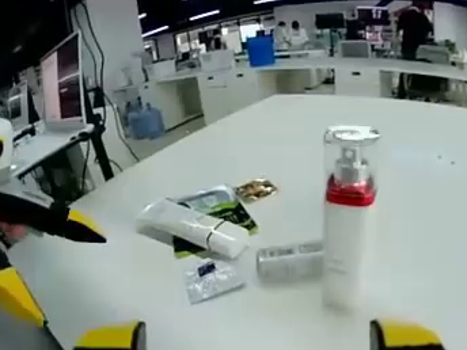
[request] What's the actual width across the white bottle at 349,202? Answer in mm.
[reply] That'd be about 35 mm.
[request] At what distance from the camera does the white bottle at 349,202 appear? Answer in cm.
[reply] Looks like 19.5 cm.
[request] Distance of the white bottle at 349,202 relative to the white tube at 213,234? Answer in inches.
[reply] I'd say 7.6 in.
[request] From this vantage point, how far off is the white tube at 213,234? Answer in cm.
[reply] Maybe 34.3 cm.
